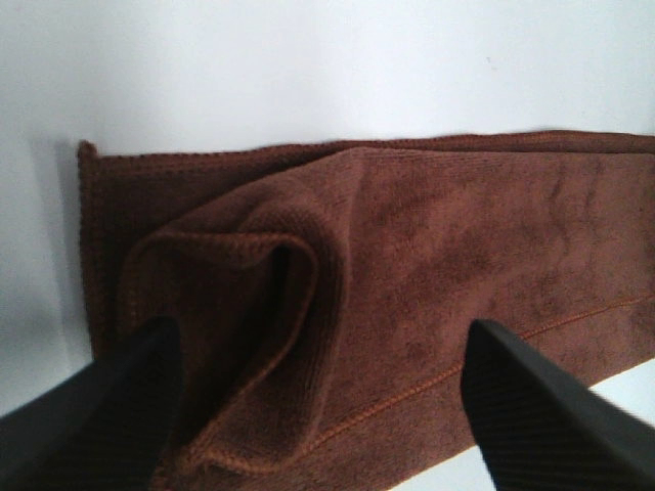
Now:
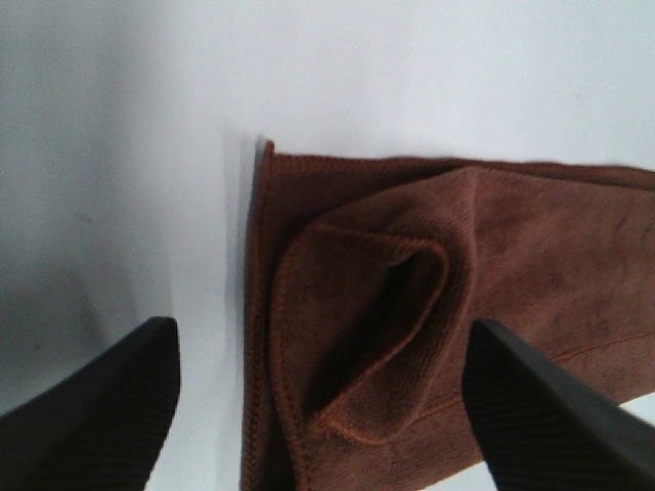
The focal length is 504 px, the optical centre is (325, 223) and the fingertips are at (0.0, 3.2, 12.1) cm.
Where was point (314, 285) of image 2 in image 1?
[175, 302]
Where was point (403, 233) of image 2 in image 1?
[253, 229]
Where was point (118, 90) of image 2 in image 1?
out of view
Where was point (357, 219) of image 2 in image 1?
[208, 220]
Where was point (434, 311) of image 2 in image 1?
[311, 313]
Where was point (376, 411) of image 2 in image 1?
[265, 434]
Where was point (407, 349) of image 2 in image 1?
[287, 360]
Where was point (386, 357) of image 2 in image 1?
[262, 373]
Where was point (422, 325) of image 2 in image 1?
[300, 331]
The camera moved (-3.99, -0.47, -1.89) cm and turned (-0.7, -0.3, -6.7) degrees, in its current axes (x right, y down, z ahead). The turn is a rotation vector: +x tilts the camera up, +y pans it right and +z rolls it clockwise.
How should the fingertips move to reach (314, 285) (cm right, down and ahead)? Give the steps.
Match in image 1: (175, 302)
Lens distortion: small
With the camera's turn undone = (175, 302) rotated by (0.7, 0.3, 6.7) degrees = (170, 278)
Parallax in x = 170 - 314 = -144 px
Pixels from centre = 170 - 325 = -155 px
Depth = (focal length · move right - pixels from centre · move ahead) / parallax = (504 · (-3.99) - (-155) · (-1.89)) / (-144) = (-2010.96 - 292.95) / (-144) = -2303.91 / (-144) = 16.0 cm
Right of the camera = (x - centre x) · depth / focal length = (314 - 325) · 16.0 / 504 = -0.3 cm
Down from the camera = (y - centre y) · depth / focal length = (285 - 223) · 16.0 / 504 = 2.0 cm
Offset = (right, down, depth) - fingertips = (-0.3, 2.0, 16.0) - (0.0, 3.2, 12.1) = (-0.3, -1.2, 3.9) cm
Between the fingers? no
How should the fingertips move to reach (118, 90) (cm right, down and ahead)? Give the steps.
Match in image 1: out of view, so can't triangulate
Depth ≈ 12.6 cm
Right of the camera = (x - centre x) · depth / focal length = (118 - 325) · 12.6 / 504 = -5.2 cm
Down from the camera = (y - centre y) · depth / focal length = (90 - 223) · 12.6 / 504 = -3.3 cm
Offset = (right, down, depth) - fingertips = (-5.2, -3.3, 12.6) - (0.0, 3.2, 12.1) = (-5.2, -6.5, 0.5) cm
Between the fingers? no
